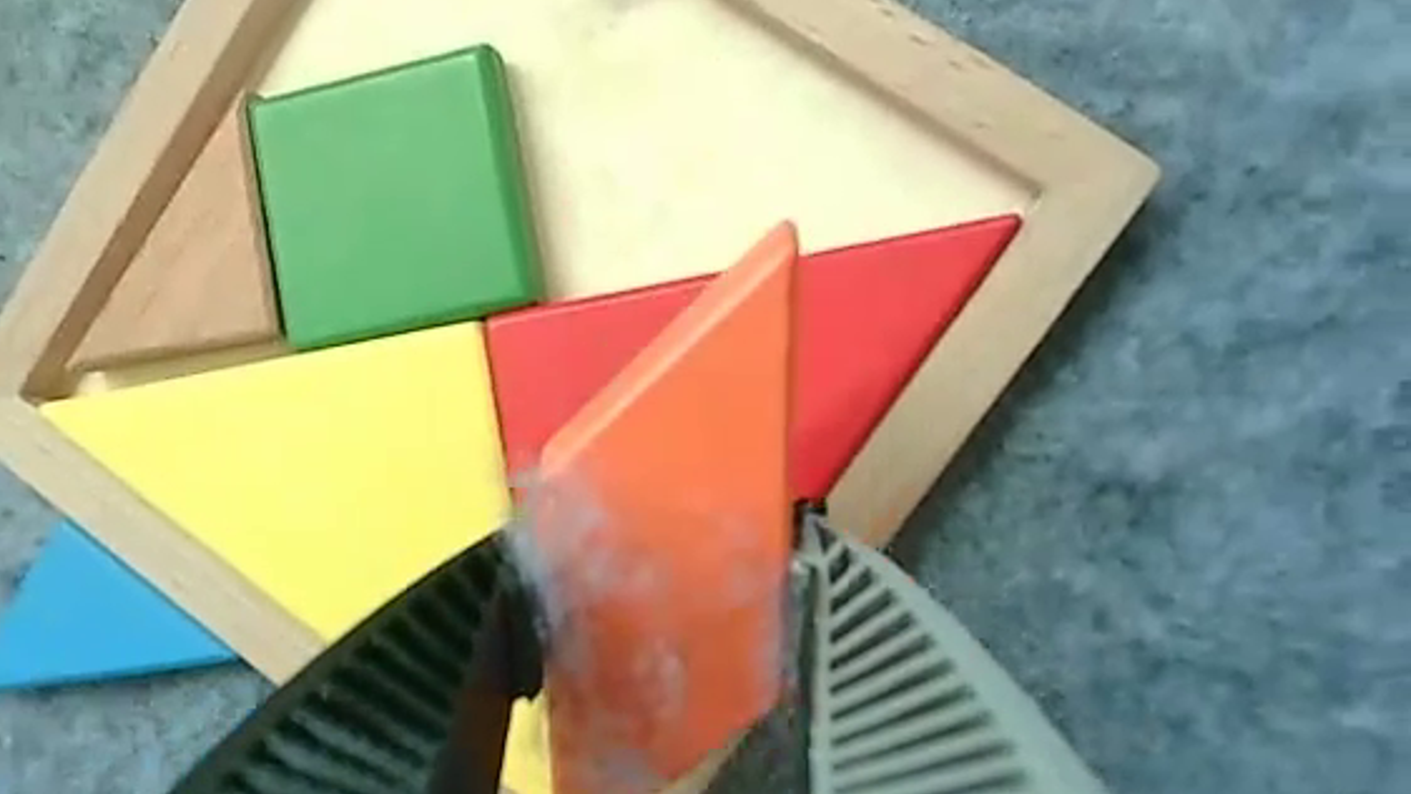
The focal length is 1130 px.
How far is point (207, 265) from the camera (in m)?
0.157
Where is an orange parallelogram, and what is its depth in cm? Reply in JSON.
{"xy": [674, 516], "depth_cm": 10.9}
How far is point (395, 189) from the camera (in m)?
0.151
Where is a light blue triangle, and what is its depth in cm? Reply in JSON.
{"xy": [96, 611], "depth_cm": 16.3}
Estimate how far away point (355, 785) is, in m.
0.088
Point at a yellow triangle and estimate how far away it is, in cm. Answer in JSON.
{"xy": [292, 466], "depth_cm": 15.5}
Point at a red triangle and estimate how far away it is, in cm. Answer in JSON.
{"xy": [897, 312], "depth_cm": 13.8}
